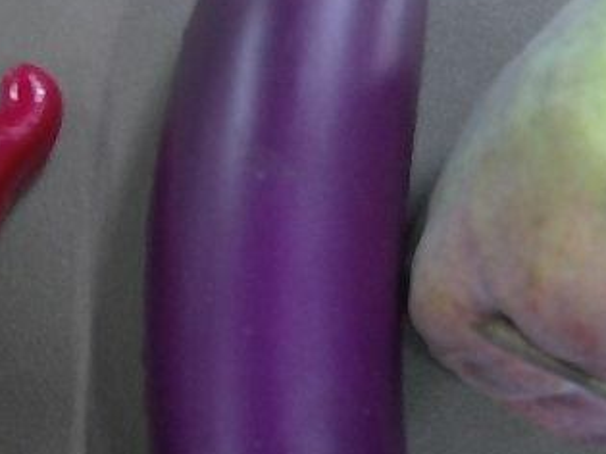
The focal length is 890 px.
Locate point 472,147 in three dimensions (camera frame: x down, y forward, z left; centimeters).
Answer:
(-1.2, 13.7, -2.5)

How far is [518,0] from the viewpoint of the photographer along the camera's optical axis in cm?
18.7

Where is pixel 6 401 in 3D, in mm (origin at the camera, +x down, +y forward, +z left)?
(31, 157, 53)

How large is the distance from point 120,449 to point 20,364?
24 millimetres

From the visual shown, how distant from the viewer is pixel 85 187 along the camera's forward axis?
16.6 cm

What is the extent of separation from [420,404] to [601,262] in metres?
0.069

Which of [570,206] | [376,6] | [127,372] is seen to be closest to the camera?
[570,206]

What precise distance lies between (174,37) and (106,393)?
69 mm

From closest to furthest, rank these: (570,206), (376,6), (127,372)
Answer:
(570,206) < (376,6) < (127,372)

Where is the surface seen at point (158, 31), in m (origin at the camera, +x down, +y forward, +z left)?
(-0.037, 0.173, 0.028)

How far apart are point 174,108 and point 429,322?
0.053 m

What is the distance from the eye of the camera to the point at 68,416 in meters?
0.159

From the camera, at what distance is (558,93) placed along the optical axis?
118mm

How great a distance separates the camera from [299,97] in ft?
0.435

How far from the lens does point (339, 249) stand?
130 mm

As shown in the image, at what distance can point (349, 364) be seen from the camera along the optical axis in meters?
0.128

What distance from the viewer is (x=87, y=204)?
165 mm

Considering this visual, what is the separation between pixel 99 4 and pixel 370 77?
63mm

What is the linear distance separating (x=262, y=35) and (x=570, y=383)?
2.71 inches

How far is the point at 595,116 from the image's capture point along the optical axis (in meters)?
0.113

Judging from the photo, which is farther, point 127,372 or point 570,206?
point 127,372

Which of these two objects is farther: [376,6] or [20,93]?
[20,93]

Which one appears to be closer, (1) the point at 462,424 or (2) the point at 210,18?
(2) the point at 210,18
